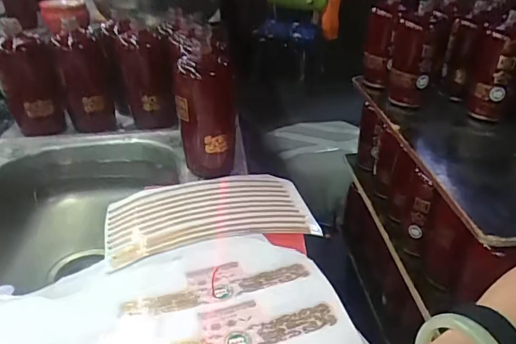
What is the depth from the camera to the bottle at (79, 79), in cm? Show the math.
Opposite edges: (76, 26), (100, 132)
Real size parallel to the image plane ≈ 19.0 cm
Apparent size = √((100 - 76)² + (132 - 26)²) = 109 px
Focal length ≈ 440 px
Distance = focal length · real size / apparent size = 440 · 19.0 / 109 = 76.7 cm
